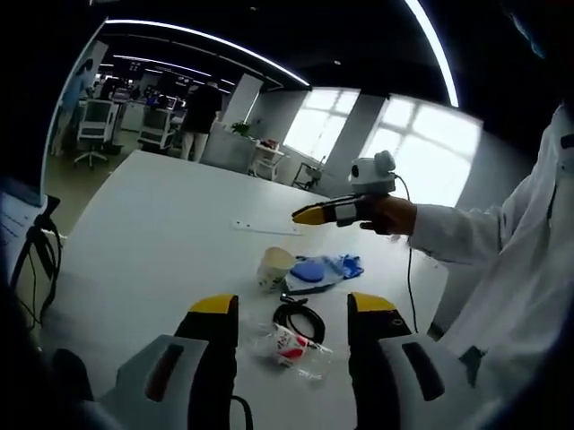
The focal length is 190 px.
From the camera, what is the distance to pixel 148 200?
437 millimetres

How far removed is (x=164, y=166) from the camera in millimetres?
697

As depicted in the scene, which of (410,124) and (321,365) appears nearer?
(321,365)

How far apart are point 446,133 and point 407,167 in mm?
831

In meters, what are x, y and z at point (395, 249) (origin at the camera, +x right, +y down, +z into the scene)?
(0.692, 0.244, 1.125)

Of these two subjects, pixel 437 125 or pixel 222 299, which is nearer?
pixel 222 299

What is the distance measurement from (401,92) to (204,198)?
3.337m

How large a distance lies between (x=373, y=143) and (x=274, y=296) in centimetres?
305.9

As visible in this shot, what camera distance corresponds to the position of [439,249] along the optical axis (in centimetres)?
25.0

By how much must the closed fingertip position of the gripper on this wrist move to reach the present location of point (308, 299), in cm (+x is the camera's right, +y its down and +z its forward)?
(3.7, 14.9, 28.0)

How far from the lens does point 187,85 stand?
2.260m

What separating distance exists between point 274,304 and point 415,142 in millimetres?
2871

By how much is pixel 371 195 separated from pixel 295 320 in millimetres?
275

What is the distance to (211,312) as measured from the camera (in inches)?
3.28

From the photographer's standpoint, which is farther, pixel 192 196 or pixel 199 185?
pixel 199 185

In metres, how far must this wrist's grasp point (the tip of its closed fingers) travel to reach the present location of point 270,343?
0.169

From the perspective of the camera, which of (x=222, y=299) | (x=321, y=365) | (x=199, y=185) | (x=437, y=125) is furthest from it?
(x=437, y=125)

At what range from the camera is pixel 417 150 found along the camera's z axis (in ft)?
7.144

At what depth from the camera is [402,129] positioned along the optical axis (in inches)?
93.45

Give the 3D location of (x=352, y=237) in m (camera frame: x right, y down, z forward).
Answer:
(0.303, 0.126, 0.936)

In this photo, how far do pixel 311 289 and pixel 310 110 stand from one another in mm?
4519

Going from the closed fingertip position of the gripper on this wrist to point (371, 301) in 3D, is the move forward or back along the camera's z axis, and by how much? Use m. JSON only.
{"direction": "back", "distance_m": 0.031}

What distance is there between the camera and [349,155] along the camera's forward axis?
3067mm

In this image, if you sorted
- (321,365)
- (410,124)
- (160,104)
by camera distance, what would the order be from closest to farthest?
(321,365), (160,104), (410,124)

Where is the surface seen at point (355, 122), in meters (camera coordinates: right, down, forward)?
(1.130, -1.646, 3.010)

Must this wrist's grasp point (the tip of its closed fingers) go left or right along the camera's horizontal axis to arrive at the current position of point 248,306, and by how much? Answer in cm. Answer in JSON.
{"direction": "left", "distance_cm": 8.0}

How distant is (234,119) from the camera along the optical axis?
5.135 meters
